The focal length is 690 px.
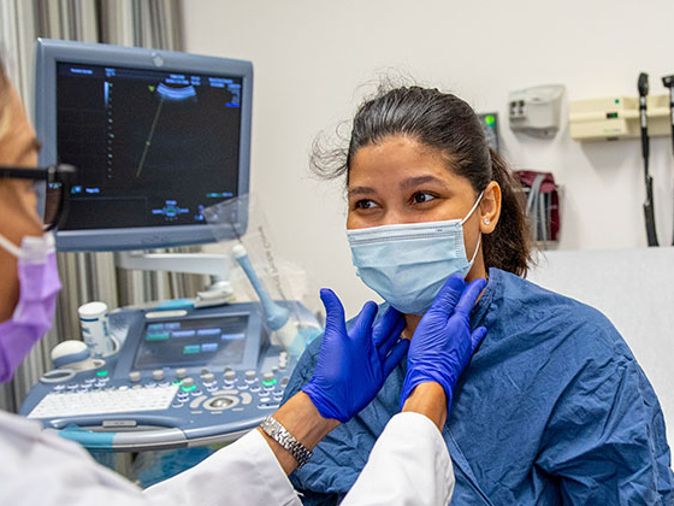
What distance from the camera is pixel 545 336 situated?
1179 mm

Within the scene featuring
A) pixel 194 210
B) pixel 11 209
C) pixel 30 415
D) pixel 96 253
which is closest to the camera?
pixel 11 209

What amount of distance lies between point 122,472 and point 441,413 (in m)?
1.76

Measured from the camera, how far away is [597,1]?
2.18m

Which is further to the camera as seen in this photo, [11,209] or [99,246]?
[99,246]

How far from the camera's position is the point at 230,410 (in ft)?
5.08

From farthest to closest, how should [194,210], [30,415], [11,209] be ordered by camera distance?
[194,210]
[30,415]
[11,209]

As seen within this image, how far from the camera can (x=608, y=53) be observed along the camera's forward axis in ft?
7.19

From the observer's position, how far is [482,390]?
117cm

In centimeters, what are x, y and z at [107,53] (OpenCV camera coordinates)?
(-59, -51, 176)

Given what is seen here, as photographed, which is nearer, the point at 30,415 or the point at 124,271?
the point at 30,415

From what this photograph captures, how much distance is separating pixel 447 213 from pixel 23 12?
1.58m

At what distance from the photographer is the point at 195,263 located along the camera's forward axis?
2.06 metres

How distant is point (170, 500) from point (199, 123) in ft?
3.80

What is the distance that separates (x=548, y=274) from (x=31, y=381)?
1.61 m

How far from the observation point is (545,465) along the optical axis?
1.09 meters

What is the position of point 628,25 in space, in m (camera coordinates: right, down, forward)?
(0.91, -0.71, 2.16)

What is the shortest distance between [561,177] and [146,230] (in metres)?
1.36

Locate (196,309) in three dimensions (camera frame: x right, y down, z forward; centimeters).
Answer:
(-41, 16, 201)

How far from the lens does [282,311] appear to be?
1.87 metres

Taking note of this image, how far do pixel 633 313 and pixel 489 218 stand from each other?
32.9 inches

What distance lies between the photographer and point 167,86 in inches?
73.5
